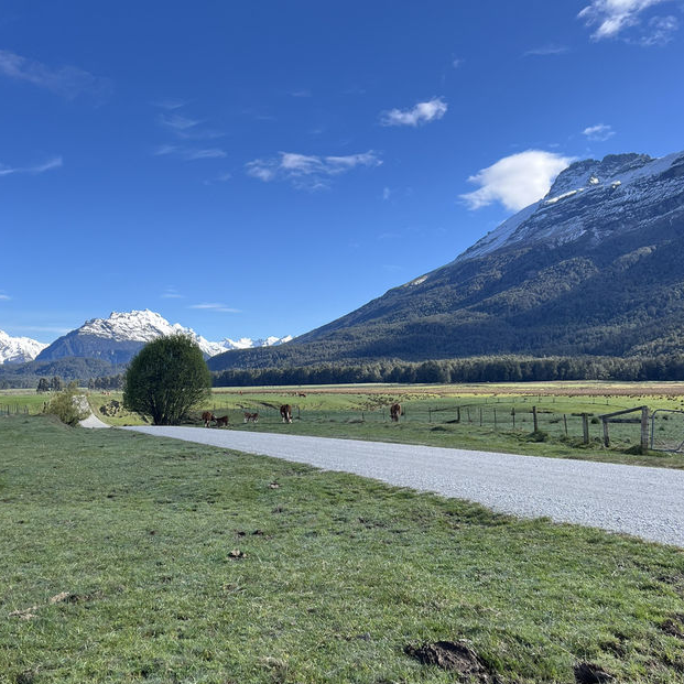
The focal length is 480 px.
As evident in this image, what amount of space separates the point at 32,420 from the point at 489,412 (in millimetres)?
50872

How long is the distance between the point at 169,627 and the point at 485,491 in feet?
32.0

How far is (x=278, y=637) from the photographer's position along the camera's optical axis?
5470 mm

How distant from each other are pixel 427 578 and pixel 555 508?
572cm

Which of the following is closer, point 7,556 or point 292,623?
point 292,623

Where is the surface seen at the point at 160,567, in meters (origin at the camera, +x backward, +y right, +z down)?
(-8.14, -3.08, 3.84)

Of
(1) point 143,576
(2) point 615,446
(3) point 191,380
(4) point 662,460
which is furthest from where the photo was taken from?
(3) point 191,380

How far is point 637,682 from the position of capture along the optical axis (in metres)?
4.44

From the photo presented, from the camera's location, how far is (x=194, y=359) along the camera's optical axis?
6229cm

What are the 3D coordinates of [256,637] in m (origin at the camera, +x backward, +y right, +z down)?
(-5.50, -0.98, 3.38)

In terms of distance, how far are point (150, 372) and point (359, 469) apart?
4875cm

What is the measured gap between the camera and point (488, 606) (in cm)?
611

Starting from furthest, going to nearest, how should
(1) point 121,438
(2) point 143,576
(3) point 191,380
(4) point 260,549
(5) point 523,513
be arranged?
(3) point 191,380 → (1) point 121,438 → (5) point 523,513 → (4) point 260,549 → (2) point 143,576

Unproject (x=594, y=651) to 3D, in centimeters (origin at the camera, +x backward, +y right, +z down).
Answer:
(-499, 260, 320)

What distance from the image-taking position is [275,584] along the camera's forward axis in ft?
23.6

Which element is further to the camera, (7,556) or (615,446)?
(615,446)

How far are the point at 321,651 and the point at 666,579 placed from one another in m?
5.20

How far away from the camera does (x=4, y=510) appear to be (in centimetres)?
1324

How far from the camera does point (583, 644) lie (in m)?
5.09

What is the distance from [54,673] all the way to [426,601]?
14.0 feet

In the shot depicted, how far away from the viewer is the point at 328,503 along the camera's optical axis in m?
13.1

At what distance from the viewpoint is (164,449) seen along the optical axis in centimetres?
2655

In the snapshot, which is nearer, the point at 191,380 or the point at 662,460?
the point at 662,460
